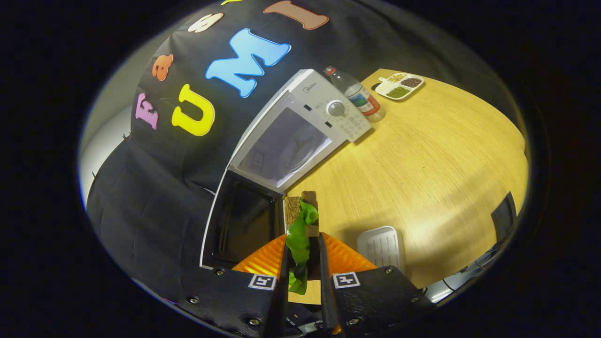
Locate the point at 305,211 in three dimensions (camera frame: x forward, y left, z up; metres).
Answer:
(0.130, -0.001, -0.036)

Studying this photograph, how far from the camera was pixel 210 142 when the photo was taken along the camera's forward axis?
2.502ft

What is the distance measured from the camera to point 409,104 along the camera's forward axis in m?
0.296

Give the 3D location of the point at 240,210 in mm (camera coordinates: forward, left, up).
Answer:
(357, 162, -103)

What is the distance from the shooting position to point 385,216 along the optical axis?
0.827 feet

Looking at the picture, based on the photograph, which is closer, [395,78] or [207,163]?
[395,78]

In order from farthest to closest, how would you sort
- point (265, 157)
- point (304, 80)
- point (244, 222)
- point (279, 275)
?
point (265, 157), point (244, 222), point (304, 80), point (279, 275)

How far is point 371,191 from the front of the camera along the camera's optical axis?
0.303m

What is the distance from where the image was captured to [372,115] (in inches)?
13.92

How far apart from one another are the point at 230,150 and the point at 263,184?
1.629 ft

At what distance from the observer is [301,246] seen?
109mm

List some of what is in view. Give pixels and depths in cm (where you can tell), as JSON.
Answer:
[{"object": "wooden table", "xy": [436, 155]}, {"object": "red label", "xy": [359, 96], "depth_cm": 30.8}, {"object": "white ribbed tray", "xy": [381, 246], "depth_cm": 21.4}, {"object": "white microwave", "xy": [328, 105], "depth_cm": 29.8}, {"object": "toy sandwich", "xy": [300, 220], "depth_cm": 12.1}]

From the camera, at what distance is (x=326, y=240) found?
0.395ft

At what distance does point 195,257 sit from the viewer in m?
0.656

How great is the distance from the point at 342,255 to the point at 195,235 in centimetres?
108.4

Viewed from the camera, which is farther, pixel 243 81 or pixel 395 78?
pixel 243 81

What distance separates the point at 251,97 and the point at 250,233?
2.076ft

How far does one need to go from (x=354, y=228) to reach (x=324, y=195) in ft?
0.461
